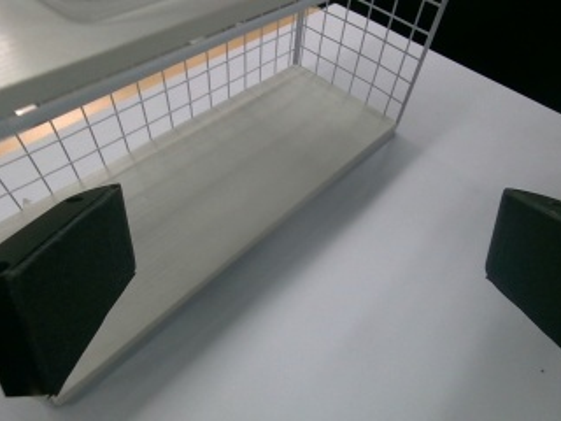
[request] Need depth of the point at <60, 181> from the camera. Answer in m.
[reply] roughly 0.341 meters
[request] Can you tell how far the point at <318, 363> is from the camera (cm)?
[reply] roughly 26.8 centimeters
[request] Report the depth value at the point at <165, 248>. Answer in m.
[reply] roughly 0.298 meters
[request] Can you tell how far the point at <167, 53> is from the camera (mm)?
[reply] roughly 149 millimeters
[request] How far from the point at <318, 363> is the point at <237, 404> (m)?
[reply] roughly 0.061 meters
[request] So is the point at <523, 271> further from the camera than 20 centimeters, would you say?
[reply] no
